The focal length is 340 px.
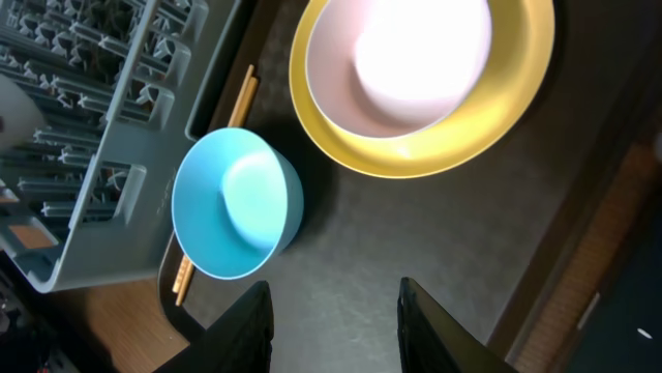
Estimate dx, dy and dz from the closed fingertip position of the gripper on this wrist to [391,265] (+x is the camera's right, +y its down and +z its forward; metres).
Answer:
(0.048, 0.026, 0.160)

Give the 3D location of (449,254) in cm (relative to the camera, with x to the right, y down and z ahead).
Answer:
(8.6, 4.9, 23.7)

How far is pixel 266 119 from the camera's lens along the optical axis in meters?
0.312

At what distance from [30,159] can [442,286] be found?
0.517 meters

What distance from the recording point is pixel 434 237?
242 millimetres

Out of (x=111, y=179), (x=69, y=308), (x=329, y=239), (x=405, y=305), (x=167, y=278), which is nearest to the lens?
(x=405, y=305)

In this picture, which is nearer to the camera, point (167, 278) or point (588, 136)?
point (588, 136)

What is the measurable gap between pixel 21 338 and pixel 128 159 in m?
0.315

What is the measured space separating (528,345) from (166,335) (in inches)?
13.15

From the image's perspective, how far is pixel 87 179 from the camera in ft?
0.866

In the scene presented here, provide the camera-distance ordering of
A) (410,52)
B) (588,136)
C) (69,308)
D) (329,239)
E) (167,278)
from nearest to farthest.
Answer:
1. (588,136)
2. (410,52)
3. (329,239)
4. (167,278)
5. (69,308)

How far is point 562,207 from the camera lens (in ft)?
0.690

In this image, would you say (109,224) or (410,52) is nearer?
(410,52)

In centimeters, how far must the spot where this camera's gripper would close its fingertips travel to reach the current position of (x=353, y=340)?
19.1

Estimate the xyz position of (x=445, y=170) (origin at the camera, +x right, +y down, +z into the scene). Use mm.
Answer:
(78, -10, 223)

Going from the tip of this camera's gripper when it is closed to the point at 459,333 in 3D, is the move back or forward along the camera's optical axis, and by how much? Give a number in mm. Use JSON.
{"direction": "back", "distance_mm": 31}

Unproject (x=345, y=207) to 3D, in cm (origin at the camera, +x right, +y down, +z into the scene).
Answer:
(1.5, 1.8, 27.3)

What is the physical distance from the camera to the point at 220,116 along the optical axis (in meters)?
0.321

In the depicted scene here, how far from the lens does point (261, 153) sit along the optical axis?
29.7 centimetres

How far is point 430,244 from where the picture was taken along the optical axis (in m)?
0.243

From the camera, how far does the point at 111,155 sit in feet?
0.873

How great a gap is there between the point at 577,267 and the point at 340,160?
16.8 centimetres

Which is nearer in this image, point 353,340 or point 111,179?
point 353,340

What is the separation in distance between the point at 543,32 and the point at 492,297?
0.171 meters

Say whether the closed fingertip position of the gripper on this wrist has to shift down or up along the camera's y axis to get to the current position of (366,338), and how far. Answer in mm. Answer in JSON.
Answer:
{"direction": "down", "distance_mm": 84}

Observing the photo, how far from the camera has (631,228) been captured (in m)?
0.195

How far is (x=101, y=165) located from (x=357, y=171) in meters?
0.206
